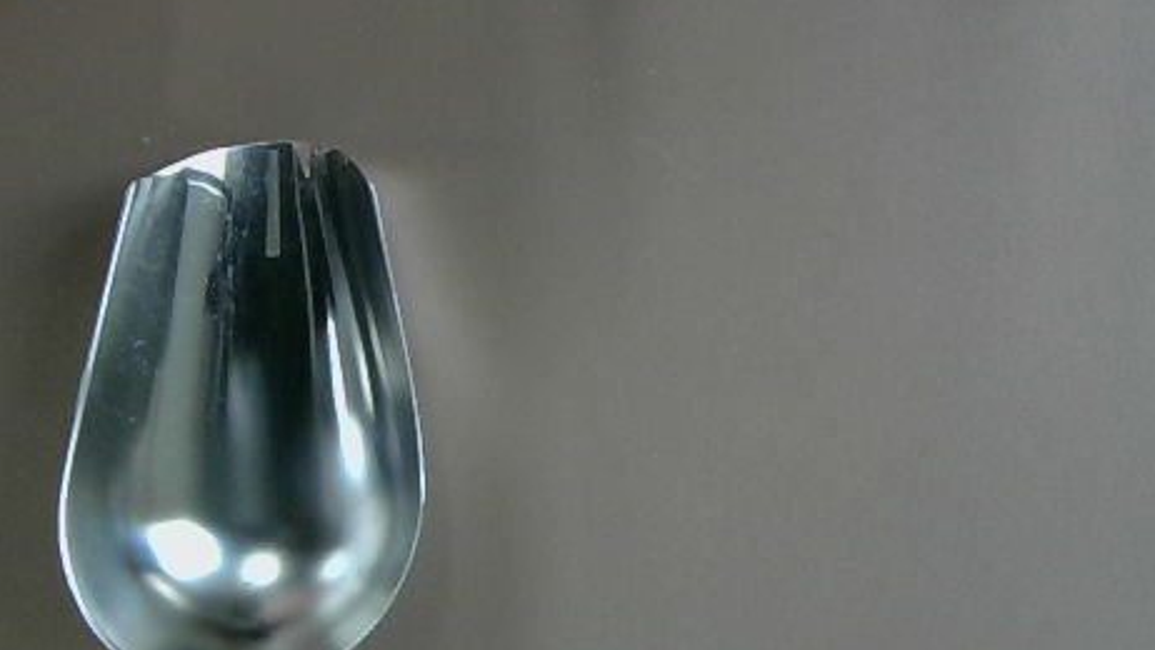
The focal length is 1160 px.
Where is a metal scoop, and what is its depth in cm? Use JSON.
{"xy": [241, 486], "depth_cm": 32.0}
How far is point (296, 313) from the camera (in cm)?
32.4
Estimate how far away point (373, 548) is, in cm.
31.7
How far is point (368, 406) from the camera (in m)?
0.319
